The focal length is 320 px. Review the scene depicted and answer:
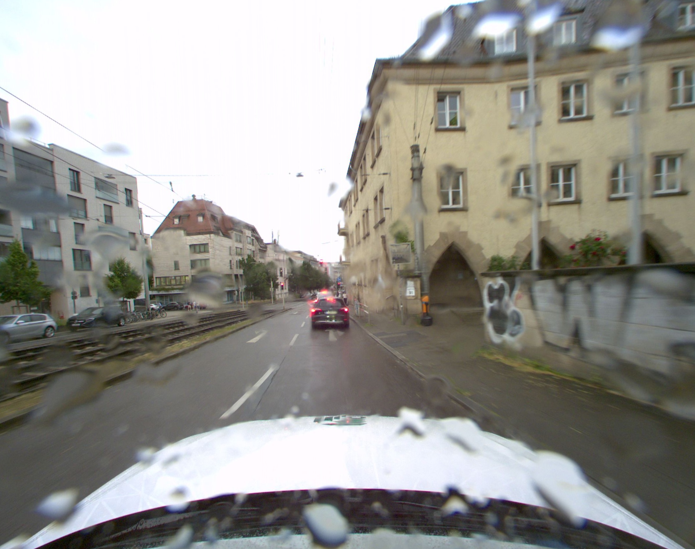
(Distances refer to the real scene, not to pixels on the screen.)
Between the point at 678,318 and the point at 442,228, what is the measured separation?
1300cm

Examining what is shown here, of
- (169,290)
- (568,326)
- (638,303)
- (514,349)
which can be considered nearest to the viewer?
(638,303)

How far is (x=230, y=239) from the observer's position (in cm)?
7183

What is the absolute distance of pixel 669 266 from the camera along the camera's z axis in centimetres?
350

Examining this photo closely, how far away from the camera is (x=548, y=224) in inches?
637

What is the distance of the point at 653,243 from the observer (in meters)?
16.1

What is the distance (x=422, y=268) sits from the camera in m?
14.7

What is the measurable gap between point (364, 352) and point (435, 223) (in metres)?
9.39

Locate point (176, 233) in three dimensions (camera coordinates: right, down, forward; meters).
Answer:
(-36.26, -8.37, 66.48)

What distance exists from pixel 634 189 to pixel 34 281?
32113 mm

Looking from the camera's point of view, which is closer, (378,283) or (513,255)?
(513,255)

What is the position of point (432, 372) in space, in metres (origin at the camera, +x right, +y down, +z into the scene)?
(1.61, 1.84, 6.01)

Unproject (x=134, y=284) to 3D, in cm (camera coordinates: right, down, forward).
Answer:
(-2181, 100, 3173)

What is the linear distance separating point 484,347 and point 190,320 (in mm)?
22998

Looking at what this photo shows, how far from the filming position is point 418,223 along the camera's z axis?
1509 centimetres

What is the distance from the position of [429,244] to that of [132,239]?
42139 mm

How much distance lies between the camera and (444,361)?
687 centimetres

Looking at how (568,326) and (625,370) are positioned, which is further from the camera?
(568,326)

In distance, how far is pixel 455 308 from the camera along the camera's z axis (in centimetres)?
1690

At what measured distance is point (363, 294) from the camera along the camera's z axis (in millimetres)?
28263

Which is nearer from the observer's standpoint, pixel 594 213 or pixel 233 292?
pixel 594 213

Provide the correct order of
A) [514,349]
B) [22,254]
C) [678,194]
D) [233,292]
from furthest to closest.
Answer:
1. [233,292]
2. [22,254]
3. [678,194]
4. [514,349]

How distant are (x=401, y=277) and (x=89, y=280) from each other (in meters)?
37.9
